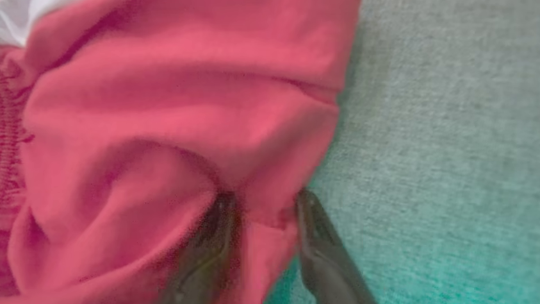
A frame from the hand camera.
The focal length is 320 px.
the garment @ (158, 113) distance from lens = 84 millimetres
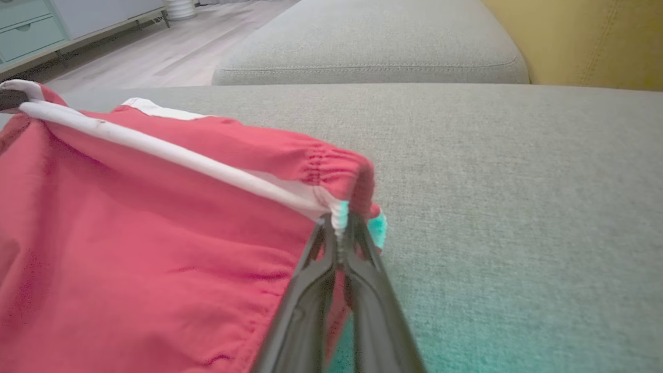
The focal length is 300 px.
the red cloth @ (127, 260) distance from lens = 133 millimetres
